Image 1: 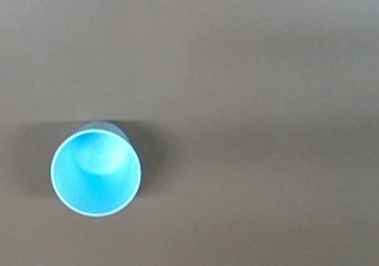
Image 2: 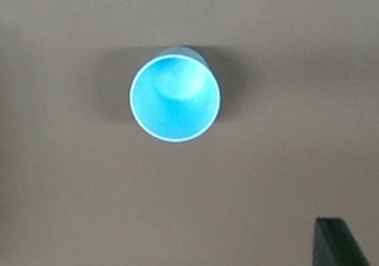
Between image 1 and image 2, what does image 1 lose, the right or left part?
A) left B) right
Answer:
A)
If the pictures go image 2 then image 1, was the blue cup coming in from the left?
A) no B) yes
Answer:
A)
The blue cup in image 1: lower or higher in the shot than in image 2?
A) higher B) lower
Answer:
B)
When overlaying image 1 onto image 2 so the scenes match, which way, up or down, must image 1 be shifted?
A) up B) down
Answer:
A)
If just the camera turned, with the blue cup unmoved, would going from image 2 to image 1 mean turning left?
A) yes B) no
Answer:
B)
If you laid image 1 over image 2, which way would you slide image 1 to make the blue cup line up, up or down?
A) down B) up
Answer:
B)
